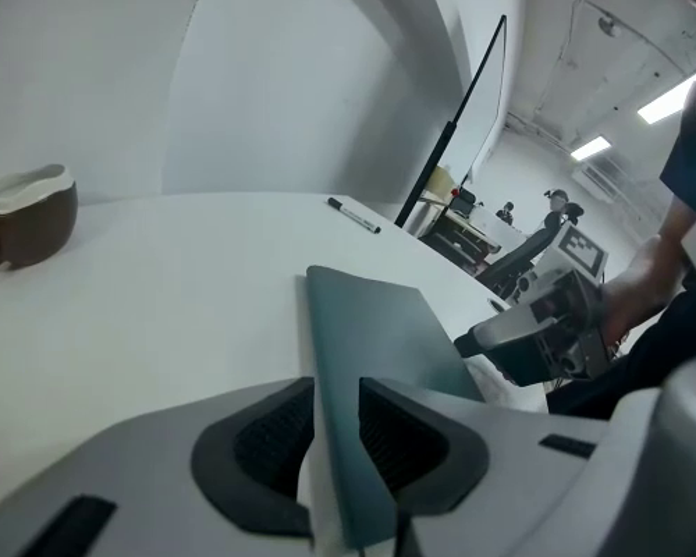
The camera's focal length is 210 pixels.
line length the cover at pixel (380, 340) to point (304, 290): 9.0 cm
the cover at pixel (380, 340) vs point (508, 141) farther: point (508, 141)
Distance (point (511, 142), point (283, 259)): 579.9 cm
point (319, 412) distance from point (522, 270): 121.3 cm
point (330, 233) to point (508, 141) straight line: 567.3 cm
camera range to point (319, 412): 11.9 cm
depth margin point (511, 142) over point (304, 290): 333.3 cm
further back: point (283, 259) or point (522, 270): point (522, 270)
